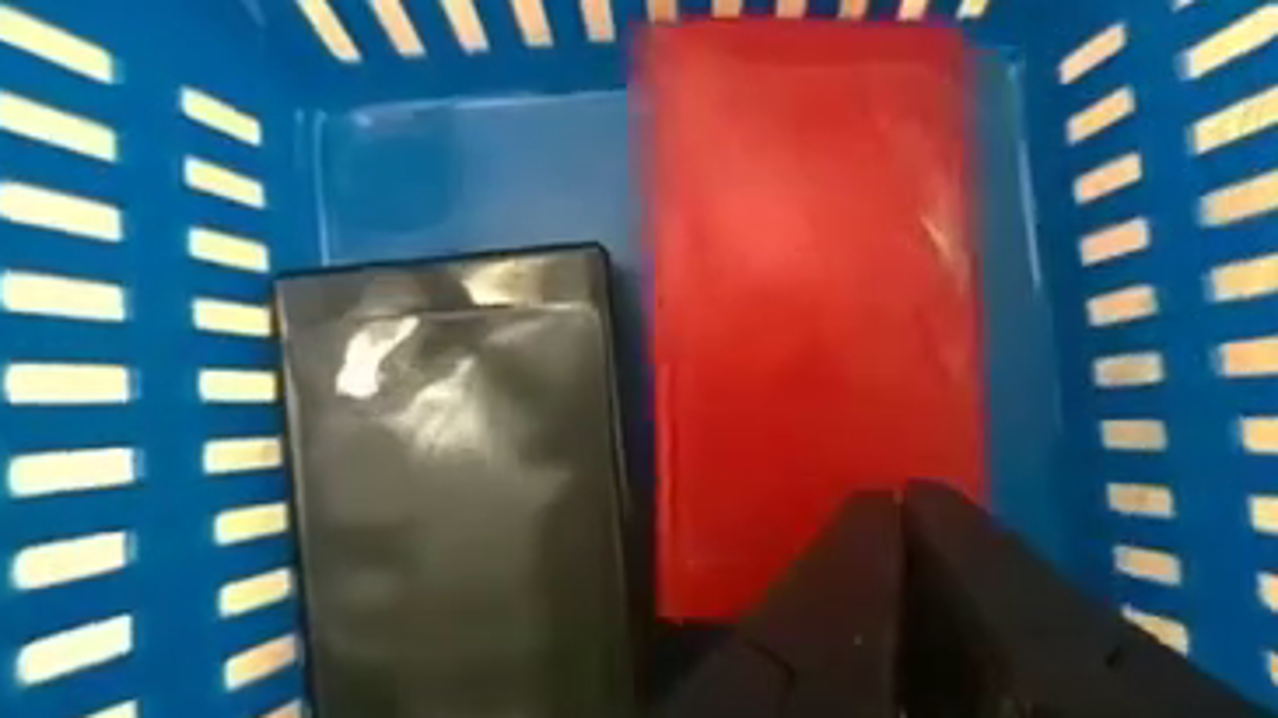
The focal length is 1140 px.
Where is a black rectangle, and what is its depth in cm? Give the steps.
Pixel: (453, 516)
Edges: (299, 530), (623, 503)
Size in the image = sqrt((623 - 299)^2 + (530 - 503)^2) = 325 px
Physical size ≈ 3.2 cm
Depth = focal length * physical size / size in the image = 1140 * 3.2 / 325 = 11.2 cm
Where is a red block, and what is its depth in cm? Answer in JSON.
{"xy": [803, 450], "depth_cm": 11.1}
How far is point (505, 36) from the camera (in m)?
0.122
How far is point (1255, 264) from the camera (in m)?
0.099
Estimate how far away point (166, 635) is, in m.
0.100
